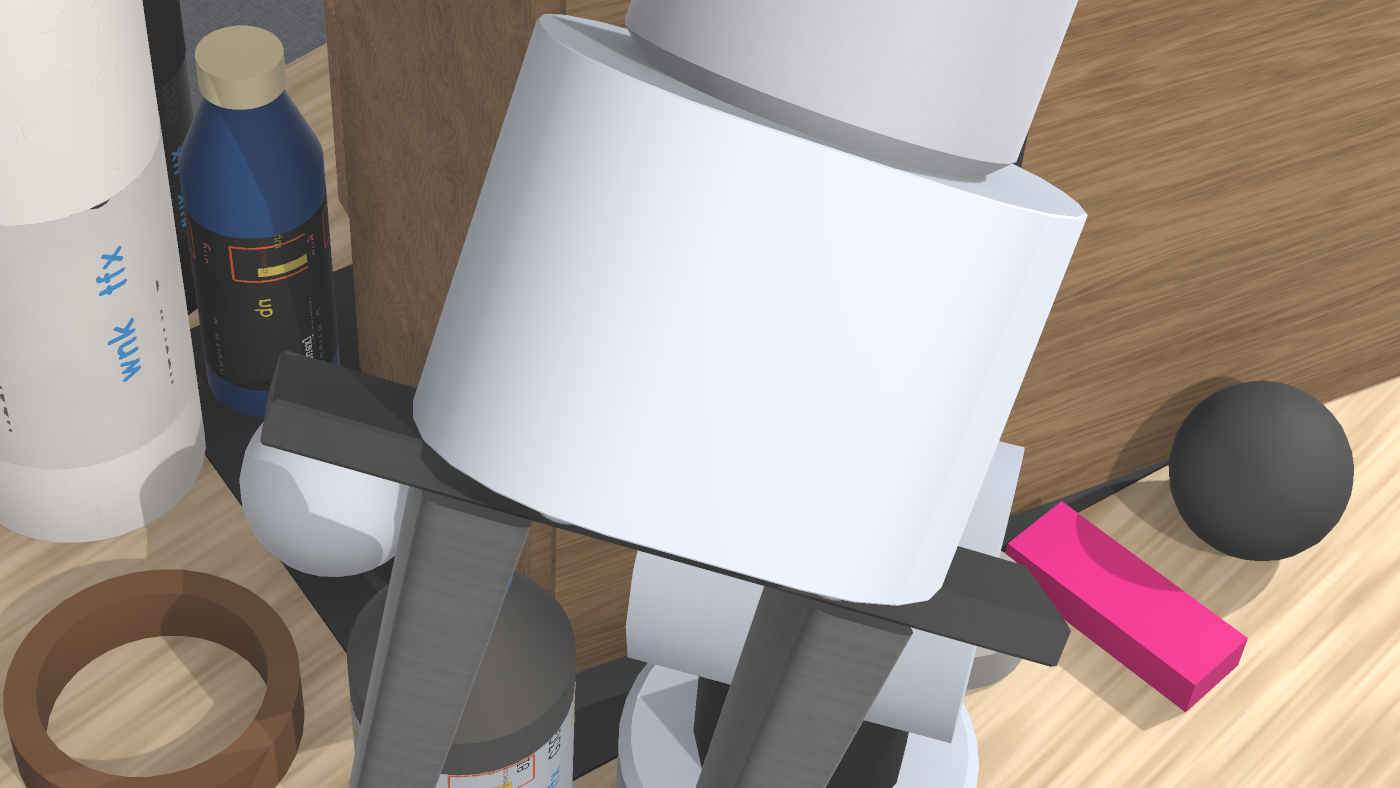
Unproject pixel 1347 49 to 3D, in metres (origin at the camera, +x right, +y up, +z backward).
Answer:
(0.216, 0.115, -0.770)

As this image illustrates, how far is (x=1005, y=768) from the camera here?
0.798 meters

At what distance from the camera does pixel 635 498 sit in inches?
10.41

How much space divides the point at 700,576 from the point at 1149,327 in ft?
0.828

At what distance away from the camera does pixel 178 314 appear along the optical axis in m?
0.810

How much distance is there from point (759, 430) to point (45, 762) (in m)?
0.544

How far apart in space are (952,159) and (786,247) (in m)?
0.022

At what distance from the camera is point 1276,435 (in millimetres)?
825

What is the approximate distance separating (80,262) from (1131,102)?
1.121ft

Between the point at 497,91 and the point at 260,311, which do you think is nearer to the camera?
the point at 497,91

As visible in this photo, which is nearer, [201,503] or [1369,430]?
[201,503]

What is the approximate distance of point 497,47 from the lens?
0.637 metres

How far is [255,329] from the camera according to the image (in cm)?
85.4

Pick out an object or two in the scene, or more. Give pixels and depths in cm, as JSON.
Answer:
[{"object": "block", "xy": [1128, 607], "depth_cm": 82.9}, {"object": "bottle", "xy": [255, 219], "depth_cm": 81.5}]

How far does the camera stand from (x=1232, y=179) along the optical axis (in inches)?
31.14

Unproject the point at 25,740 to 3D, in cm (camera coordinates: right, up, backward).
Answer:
(-22.0, -11.3, -75.4)

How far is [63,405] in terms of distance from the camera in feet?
2.590

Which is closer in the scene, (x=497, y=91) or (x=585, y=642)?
(x=497, y=91)
